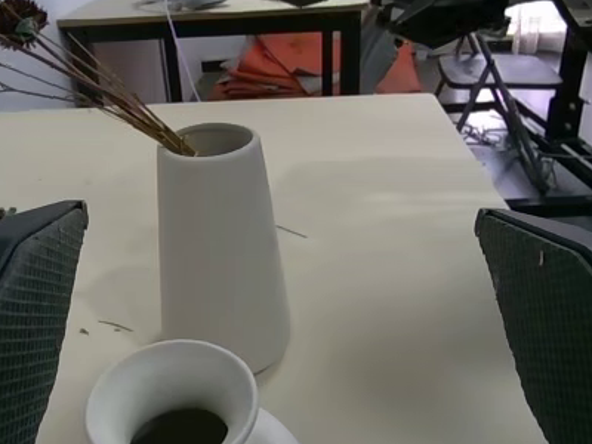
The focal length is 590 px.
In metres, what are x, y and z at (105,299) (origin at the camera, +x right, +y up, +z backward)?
(-0.142, -0.058, -0.428)

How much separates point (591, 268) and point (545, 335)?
1.4 centimetres

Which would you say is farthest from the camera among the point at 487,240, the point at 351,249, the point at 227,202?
the point at 351,249

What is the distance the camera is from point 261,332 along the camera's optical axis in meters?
0.33

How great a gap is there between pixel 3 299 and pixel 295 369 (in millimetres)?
312

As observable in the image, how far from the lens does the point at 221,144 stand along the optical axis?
33.0cm

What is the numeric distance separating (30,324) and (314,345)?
0.32 meters

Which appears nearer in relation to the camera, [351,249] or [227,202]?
[227,202]

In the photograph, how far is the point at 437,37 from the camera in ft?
1.04

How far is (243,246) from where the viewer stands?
308mm

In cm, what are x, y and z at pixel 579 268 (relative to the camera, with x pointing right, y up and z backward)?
(3.6, -0.6, -7.8)

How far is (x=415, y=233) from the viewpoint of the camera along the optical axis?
1.625 ft

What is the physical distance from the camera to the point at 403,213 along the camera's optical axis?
52.4cm

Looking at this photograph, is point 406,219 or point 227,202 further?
point 406,219

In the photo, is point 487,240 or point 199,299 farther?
point 199,299

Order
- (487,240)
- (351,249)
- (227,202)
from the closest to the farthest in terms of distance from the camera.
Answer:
(487,240) → (227,202) → (351,249)

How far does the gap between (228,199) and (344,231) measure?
21.5 cm

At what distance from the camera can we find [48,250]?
8.2 centimetres

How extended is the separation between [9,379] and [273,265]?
0.26 metres

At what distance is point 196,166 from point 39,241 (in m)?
0.22

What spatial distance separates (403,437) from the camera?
0.32m

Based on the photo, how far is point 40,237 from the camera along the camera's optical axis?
8.0 cm

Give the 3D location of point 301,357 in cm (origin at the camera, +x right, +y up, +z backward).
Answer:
(0.2, -8.5, -37.3)
